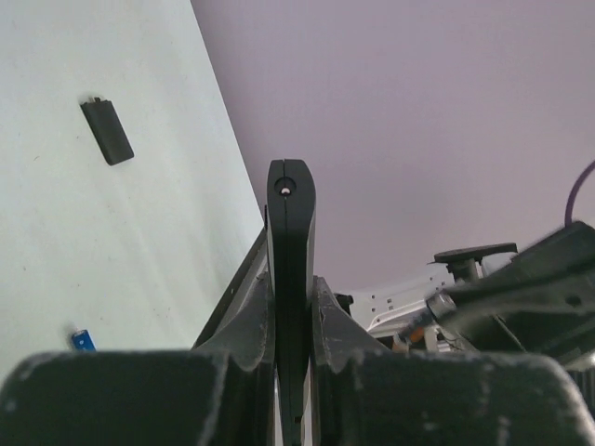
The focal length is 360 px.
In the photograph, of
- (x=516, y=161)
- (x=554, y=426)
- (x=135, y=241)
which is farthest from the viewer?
(x=516, y=161)

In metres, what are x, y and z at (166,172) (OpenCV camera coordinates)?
(-0.155, -0.063, 0.420)

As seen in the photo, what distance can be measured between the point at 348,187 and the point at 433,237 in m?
0.22

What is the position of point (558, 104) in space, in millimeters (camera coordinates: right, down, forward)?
(472, -223, 659)

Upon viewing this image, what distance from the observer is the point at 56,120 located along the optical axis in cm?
27.5

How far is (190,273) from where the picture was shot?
1.391ft

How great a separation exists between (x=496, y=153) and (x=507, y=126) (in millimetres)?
52

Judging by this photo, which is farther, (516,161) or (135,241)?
(516,161)

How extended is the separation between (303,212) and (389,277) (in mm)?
787

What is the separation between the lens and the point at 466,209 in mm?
758

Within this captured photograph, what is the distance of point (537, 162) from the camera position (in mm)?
704

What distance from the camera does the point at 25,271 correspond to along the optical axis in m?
0.23

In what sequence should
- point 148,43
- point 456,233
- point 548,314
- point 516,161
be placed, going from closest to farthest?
point 548,314 < point 148,43 < point 516,161 < point 456,233

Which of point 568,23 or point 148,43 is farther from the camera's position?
point 568,23

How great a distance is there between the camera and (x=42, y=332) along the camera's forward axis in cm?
22.6

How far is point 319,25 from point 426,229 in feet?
1.51

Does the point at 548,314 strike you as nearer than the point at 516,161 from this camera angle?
Yes

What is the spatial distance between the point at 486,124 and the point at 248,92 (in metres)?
0.46

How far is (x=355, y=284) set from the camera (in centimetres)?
85.7

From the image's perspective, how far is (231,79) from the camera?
2.316 ft

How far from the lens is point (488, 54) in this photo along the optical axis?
640 mm

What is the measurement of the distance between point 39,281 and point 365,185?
623 mm

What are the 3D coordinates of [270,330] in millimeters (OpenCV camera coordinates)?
(-8, 27, 93)
